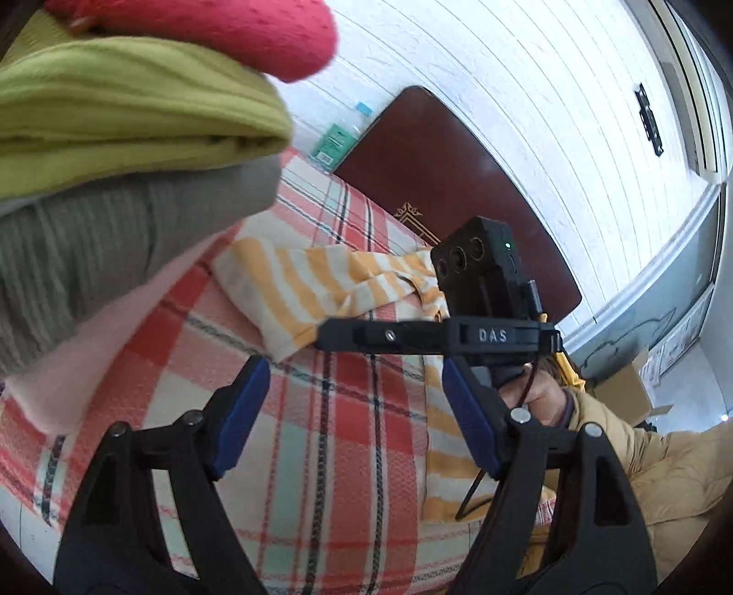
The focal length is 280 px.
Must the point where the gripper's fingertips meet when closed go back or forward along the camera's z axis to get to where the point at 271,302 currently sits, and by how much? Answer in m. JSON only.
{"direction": "forward", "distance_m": 0.073}

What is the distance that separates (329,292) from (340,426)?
125 millimetres

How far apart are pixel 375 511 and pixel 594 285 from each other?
3.282 feet

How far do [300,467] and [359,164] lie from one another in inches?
20.34

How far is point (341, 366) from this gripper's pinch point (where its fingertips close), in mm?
101

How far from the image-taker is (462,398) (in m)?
0.09

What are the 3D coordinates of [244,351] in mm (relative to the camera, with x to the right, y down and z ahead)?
(-75, 42, 177)

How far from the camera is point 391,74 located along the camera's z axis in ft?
1.34

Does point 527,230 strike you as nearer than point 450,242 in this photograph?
No

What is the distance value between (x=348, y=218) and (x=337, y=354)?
0.25 m

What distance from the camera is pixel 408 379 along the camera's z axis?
27.4 centimetres

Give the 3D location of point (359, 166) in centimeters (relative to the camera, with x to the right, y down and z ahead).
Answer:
(0.6, -24.4, 52.0)

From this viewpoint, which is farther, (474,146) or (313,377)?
(474,146)

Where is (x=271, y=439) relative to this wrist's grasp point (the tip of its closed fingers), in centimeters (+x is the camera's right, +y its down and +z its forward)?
(-5.1, 5.6, 1.8)

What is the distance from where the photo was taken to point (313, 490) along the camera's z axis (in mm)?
140

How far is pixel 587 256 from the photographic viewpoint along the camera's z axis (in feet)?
2.11

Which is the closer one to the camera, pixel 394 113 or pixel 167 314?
pixel 167 314

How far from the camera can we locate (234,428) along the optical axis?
0.07 metres

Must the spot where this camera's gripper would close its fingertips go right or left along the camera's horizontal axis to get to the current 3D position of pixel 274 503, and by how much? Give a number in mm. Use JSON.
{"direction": "left", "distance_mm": 46}

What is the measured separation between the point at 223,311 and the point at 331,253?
13.9 centimetres

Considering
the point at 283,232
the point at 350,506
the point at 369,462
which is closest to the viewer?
the point at 350,506

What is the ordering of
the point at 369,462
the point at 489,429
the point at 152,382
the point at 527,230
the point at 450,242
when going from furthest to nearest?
1. the point at 527,230
2. the point at 450,242
3. the point at 369,462
4. the point at 152,382
5. the point at 489,429

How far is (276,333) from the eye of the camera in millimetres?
193

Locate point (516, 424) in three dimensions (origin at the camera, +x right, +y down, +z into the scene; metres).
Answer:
(0.047, 0.040, 0.067)

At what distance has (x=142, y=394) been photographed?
11.2 centimetres

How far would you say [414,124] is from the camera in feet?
1.51

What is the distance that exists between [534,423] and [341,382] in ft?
0.55
